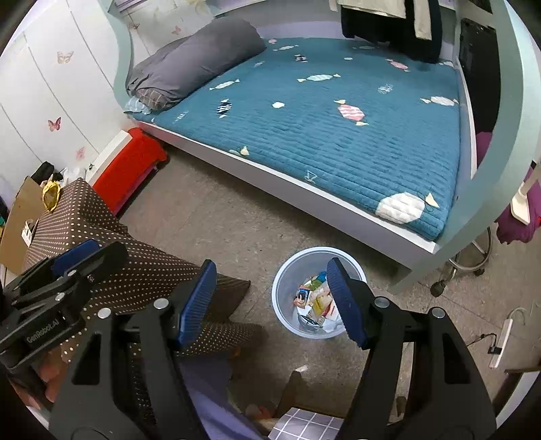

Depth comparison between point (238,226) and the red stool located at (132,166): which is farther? The red stool located at (132,166)
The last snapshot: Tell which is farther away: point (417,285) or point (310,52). Point (310,52)
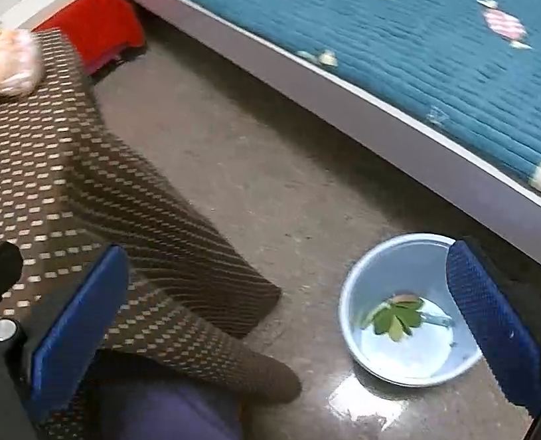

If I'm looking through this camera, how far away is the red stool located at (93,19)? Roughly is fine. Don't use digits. One hundred twenty-seven centimetres
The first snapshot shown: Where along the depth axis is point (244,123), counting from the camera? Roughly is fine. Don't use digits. Sixty-six centimetres
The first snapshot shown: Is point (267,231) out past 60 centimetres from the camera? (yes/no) Yes
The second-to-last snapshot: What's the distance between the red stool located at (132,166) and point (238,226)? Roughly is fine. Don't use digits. Ninety-two centimetres
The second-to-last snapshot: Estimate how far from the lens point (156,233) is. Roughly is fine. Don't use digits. One hundred nine centimetres
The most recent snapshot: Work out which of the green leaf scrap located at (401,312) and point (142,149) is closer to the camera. The green leaf scrap located at (401,312)
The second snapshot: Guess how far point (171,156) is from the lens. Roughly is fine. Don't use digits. One hundred nineteen centimetres
